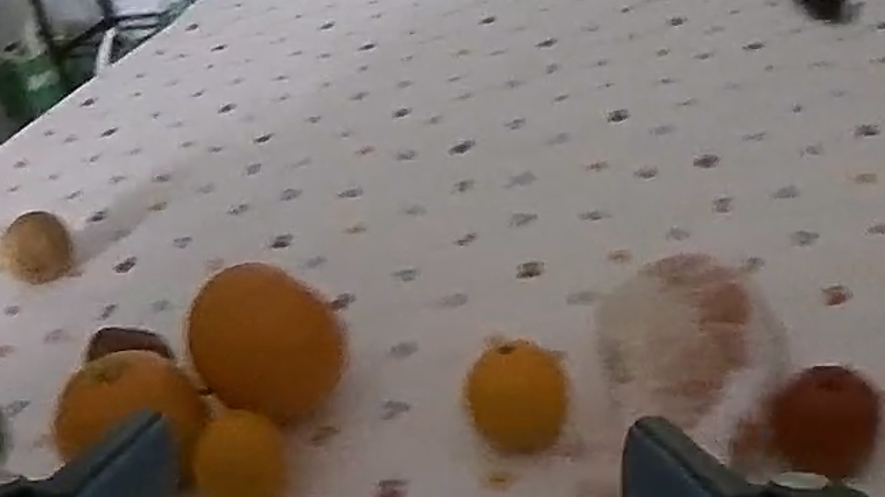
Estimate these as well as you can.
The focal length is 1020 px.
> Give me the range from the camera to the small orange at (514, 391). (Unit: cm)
It's roughly 22.9 cm from the lens.
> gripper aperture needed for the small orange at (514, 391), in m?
I'd estimate 0.024 m.
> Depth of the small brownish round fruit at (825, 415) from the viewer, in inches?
About 7.8 in from the camera.
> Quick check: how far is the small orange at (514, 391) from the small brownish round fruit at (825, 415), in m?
Somewhere around 0.071 m.
